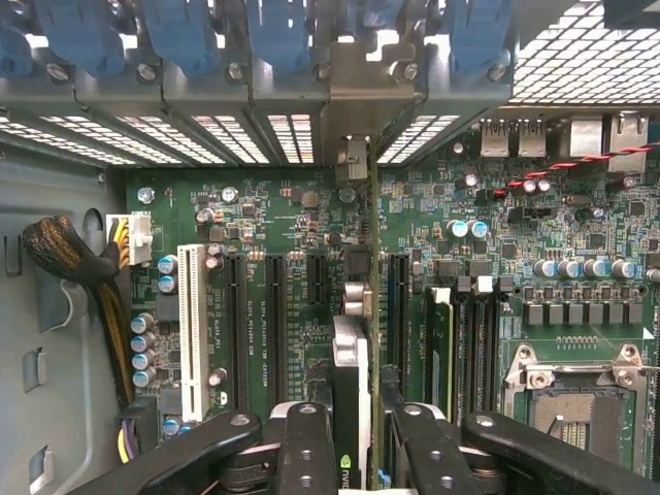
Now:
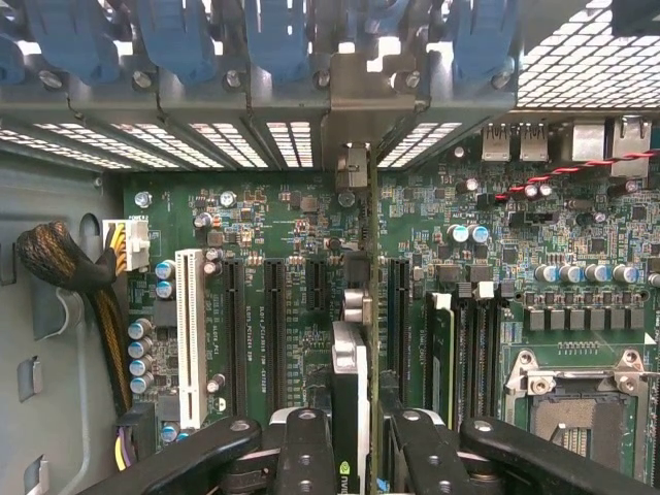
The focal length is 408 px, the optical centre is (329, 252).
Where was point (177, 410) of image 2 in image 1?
[179, 404]
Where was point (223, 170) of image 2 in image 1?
[224, 166]
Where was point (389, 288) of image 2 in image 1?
[389, 282]
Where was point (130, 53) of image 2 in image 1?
[134, 46]
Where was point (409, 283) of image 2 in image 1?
[409, 277]
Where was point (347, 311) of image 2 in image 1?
[347, 305]
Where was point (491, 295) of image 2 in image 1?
[490, 289]
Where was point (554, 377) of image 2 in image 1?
[553, 372]
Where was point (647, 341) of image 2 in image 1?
[645, 336]
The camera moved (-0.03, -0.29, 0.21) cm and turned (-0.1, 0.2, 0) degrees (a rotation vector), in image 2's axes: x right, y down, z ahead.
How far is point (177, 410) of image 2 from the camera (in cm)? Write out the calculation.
Match in image 1: (179, 404)
Lens distortion: small
Without the rotation = (179, 404) rotated by (0.1, -0.2, 0) degrees = (177, 403)
Disparity in y = 403 - 410 = -7 px, too small to triangulate
Estimated depth: about 20.1 cm
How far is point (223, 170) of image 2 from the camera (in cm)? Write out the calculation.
Match in image 1: (224, 166)
Lens distortion: small
Without the rotation = (224, 166) rotated by (0.1, -0.2, 0) degrees = (222, 165)
Disparity in y = 165 - 170 = -5 px, too small to triangulate
Estimated depth: about 19.8 cm
